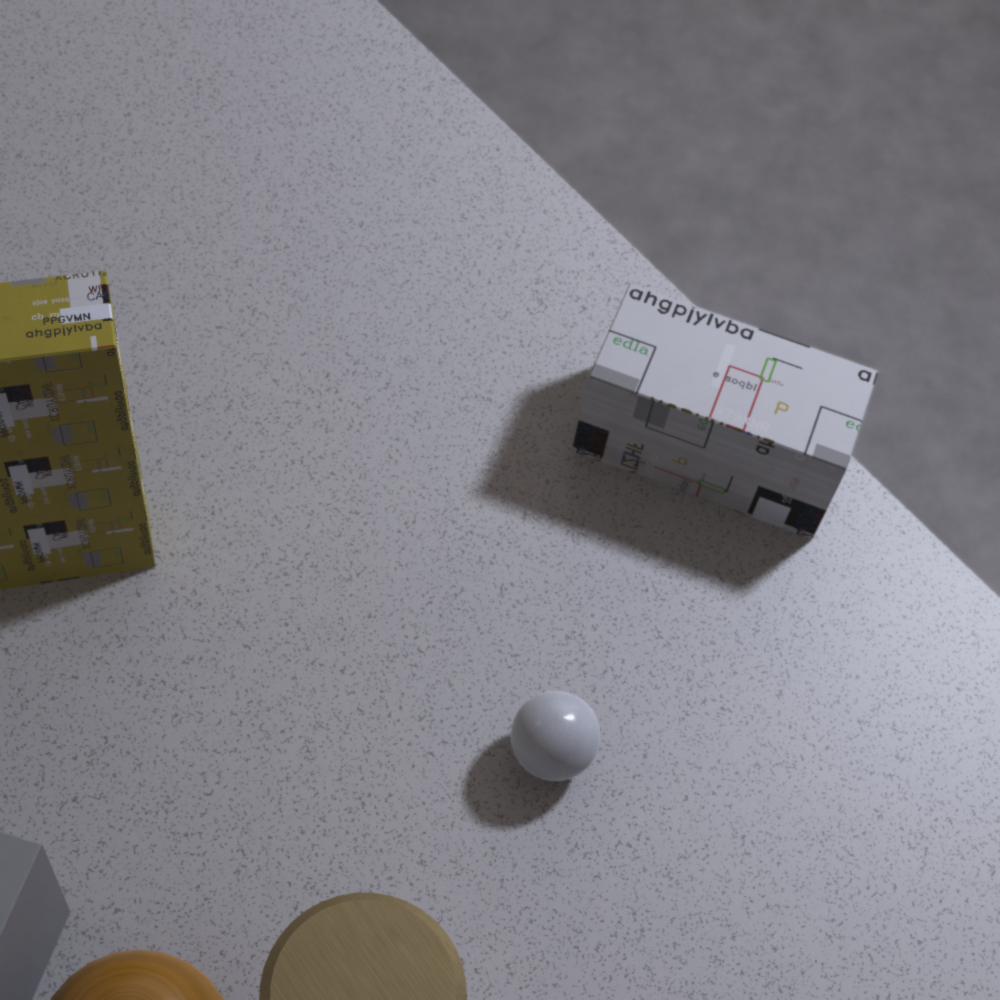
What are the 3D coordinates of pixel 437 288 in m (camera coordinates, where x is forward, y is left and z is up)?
(0.912, 0.033, 0.112)

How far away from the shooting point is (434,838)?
2.481ft

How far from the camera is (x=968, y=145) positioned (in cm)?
226.3

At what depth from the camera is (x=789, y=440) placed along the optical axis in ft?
2.625

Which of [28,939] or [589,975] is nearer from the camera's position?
[28,939]

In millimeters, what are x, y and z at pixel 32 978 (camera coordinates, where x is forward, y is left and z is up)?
(696, 189, -194)

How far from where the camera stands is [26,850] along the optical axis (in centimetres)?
65.0

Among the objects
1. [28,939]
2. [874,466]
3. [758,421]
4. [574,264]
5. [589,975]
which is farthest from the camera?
[874,466]

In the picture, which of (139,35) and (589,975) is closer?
(589,975)

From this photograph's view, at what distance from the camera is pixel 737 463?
822 millimetres

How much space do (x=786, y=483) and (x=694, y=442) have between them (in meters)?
0.048

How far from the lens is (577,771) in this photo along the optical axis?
75.4 cm

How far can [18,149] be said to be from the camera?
0.936 metres

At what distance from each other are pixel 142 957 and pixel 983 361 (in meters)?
1.630

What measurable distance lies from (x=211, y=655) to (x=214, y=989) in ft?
0.566

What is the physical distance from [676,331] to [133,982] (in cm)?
38.8

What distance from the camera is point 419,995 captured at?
0.611m
